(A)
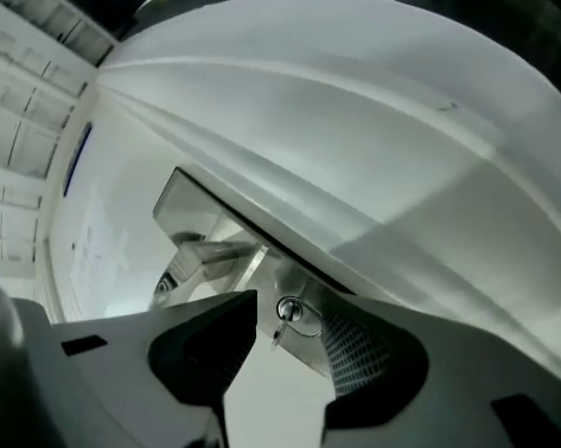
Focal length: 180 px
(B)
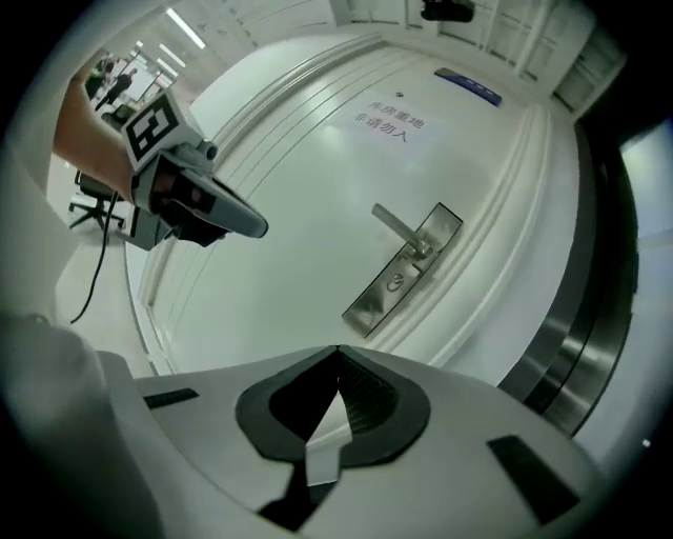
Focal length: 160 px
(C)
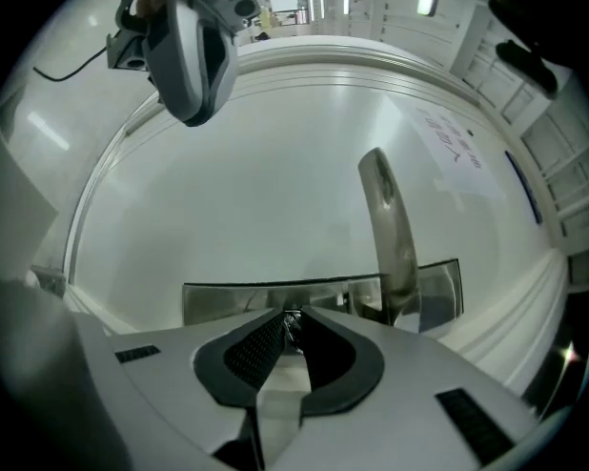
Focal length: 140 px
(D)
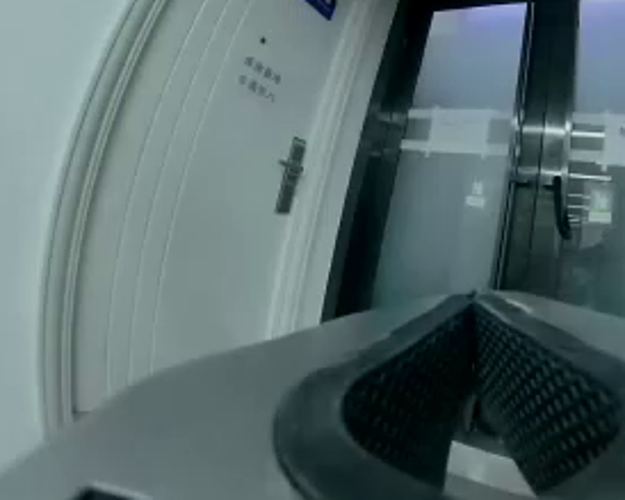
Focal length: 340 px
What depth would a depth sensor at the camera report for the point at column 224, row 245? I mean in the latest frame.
147.6 centimetres
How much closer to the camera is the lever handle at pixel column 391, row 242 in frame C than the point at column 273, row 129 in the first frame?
3.9 centimetres
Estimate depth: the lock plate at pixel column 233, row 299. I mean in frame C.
13.1 centimetres
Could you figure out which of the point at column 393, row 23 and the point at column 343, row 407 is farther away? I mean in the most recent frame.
the point at column 393, row 23
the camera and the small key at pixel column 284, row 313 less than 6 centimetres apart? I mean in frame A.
no
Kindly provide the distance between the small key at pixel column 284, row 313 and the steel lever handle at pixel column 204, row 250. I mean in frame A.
7.7 centimetres
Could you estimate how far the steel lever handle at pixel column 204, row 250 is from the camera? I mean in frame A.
11.4 centimetres
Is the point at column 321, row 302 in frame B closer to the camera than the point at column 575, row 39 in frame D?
yes
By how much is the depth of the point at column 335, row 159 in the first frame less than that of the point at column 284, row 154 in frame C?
8.5 centimetres
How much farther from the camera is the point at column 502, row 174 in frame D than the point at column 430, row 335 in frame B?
107.7 centimetres
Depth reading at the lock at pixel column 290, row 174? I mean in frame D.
158.5 centimetres
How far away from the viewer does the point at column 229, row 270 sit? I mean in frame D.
151.7 centimetres
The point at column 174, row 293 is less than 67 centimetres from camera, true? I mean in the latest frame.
no
